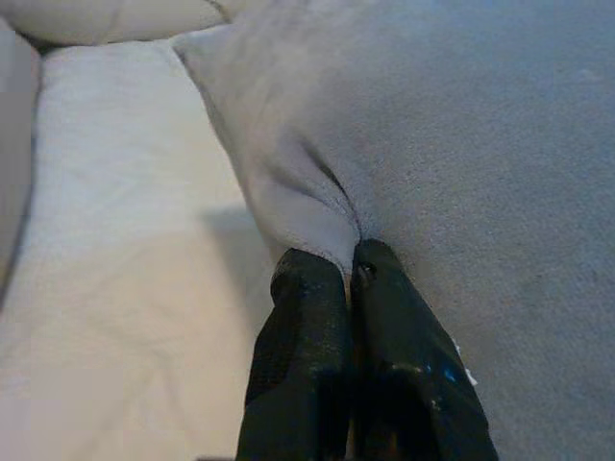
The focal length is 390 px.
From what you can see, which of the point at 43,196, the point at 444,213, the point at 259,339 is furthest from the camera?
the point at 43,196

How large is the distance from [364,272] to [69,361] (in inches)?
12.67

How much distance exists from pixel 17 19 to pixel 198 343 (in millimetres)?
959

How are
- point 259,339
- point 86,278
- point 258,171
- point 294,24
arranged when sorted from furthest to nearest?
1. point 86,278
2. point 294,24
3. point 258,171
4. point 259,339

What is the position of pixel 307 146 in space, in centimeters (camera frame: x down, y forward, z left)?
(-2.4, 11.2, 0.1)

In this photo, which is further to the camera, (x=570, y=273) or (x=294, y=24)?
(x=294, y=24)

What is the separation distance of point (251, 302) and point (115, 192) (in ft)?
0.856

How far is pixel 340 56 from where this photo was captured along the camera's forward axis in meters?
0.134

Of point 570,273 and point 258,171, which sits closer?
point 570,273

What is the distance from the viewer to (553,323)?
0.079 meters

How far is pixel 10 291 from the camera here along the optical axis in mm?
364

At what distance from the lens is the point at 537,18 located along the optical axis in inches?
4.52

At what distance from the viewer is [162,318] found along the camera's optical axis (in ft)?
1.120

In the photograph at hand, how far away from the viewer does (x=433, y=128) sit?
0.103 meters

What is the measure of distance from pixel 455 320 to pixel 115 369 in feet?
0.982

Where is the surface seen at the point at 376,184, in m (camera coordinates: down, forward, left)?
(-0.012, 0.103, -0.017)

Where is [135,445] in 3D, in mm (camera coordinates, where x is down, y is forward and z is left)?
(145, 264, 121)

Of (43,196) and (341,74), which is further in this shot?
(43,196)

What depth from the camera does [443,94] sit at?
0.345 ft

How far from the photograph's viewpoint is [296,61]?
152 mm

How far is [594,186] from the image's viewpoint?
0.285 ft

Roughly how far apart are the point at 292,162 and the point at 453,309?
57 mm

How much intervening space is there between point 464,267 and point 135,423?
275 mm
